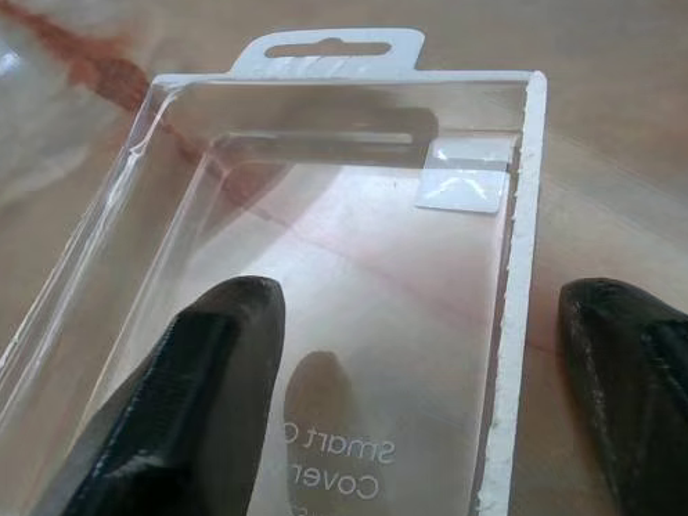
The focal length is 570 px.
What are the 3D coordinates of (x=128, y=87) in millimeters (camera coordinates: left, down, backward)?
(67, -53, -177)

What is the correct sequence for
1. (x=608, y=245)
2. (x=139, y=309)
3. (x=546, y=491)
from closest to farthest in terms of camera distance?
(x=546, y=491) → (x=608, y=245) → (x=139, y=309)

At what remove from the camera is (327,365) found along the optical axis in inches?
4.51

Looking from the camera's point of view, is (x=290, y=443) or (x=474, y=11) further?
(x=474, y=11)

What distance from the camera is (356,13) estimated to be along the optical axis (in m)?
0.163

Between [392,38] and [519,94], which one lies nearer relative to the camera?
[519,94]

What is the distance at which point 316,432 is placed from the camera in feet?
0.356

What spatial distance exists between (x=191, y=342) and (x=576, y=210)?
8.0 cm

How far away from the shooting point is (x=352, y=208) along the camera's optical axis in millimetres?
134

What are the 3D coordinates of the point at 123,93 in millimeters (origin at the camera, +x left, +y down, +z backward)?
(68, -51, -177)

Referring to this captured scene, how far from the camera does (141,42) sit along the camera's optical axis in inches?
7.45

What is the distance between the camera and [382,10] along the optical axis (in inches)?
6.31

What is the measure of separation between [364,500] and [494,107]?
87 mm

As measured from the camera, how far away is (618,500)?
0.080m

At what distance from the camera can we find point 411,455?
0.101 metres

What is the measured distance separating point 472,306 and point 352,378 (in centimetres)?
2.8

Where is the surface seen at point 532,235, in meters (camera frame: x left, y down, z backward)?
(-0.033, -0.004, -0.095)

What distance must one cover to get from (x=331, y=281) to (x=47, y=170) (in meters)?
0.098

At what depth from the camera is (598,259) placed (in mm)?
105

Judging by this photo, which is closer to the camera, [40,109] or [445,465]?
[445,465]

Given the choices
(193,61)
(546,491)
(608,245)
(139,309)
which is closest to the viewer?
(546,491)

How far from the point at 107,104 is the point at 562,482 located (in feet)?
0.532

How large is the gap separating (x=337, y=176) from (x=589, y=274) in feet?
0.213
